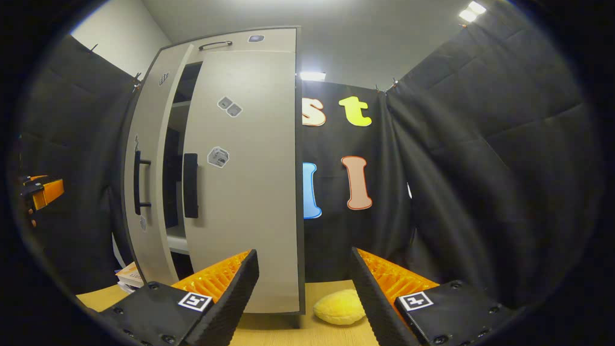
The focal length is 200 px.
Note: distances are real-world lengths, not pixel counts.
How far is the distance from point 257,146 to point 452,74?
94.5 cm

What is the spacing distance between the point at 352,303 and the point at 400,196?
70.5cm

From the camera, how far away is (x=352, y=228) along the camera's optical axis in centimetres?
91.1

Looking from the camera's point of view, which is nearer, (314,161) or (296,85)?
(296,85)

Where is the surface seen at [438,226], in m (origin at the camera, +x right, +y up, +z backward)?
(0.630, -0.294, -0.743)

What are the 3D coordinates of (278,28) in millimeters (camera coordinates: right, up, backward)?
(-92, 529, -453)

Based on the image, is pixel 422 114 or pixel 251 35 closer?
pixel 251 35

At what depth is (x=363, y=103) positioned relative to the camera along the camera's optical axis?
1.15 metres

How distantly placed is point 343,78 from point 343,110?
39.8cm

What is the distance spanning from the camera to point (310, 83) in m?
1.15

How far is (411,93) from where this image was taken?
0.93 m

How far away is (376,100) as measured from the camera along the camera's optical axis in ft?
3.89

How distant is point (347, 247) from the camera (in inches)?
35.19

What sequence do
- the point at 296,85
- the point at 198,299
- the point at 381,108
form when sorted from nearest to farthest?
the point at 198,299 < the point at 296,85 < the point at 381,108

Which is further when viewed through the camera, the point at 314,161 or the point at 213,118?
the point at 314,161

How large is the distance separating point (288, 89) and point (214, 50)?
29.8cm

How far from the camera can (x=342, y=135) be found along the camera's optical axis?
3.394 ft

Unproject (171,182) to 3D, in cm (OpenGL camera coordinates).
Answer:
(-51.1, -4.5, -59.8)

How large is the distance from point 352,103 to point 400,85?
0.36 meters

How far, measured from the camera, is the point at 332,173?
94.9 cm

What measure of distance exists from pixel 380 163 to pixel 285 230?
82.3 centimetres

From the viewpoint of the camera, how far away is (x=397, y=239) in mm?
932

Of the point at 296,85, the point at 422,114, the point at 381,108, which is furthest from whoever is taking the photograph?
the point at 381,108
